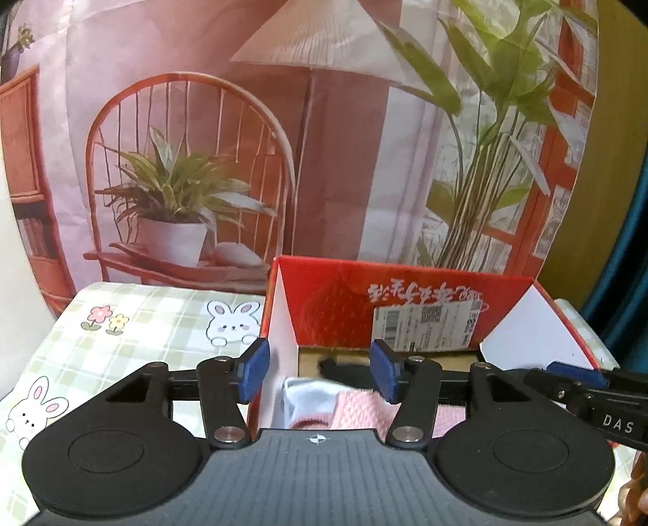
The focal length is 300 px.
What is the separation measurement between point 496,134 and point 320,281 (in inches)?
13.90

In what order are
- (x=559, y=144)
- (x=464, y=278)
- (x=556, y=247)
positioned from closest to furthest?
(x=464, y=278) → (x=559, y=144) → (x=556, y=247)

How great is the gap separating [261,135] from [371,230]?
22.1 centimetres

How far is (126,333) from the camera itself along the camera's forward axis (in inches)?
12.88

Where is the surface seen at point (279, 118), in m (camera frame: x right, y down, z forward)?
(-0.054, -0.211, 0.380)

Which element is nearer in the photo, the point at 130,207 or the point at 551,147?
the point at 551,147

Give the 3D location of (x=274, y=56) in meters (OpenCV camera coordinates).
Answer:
(-0.058, -0.288, 0.328)

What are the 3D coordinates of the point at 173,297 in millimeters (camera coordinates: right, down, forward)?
(-208, 38, 402)

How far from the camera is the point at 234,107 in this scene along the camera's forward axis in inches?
14.59

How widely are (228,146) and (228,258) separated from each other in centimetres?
19.1

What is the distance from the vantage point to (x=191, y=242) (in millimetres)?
489

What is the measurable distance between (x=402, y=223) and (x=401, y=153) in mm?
111

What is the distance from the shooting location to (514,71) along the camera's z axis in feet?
0.999

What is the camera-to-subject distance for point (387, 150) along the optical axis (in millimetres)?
401

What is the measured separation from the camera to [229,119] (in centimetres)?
38.1

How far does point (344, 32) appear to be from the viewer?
0.306m

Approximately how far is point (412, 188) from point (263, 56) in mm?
288

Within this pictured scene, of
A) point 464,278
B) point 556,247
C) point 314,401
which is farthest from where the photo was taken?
point 556,247

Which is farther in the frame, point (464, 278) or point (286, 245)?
point (286, 245)

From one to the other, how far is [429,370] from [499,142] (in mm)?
434

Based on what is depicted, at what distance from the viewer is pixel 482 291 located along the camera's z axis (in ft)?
0.980

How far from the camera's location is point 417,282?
29.0 cm
